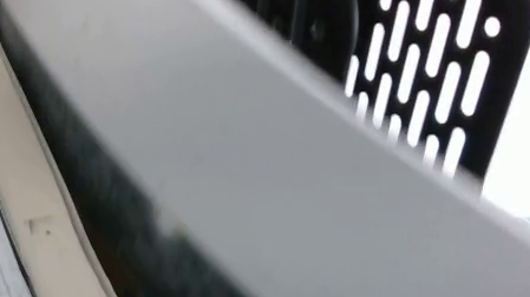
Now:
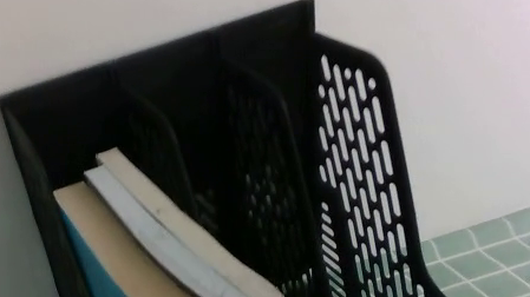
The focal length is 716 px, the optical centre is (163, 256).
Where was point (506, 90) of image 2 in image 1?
out of view
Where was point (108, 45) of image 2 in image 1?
out of view
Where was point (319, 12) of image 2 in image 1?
out of view
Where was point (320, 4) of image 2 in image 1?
out of view
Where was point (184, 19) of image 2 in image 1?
out of view
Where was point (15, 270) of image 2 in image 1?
out of view
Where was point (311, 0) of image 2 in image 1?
out of view
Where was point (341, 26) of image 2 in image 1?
out of view
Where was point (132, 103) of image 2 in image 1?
out of view
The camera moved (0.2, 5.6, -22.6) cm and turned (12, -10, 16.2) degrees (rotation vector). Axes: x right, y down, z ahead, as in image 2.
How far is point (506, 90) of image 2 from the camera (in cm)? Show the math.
In image 1: out of view, so can't triangulate
Estimated depth ≈ 70.1 cm
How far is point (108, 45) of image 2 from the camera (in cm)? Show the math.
In image 1: out of view, so can't triangulate
Estimated depth ≈ 50.7 cm
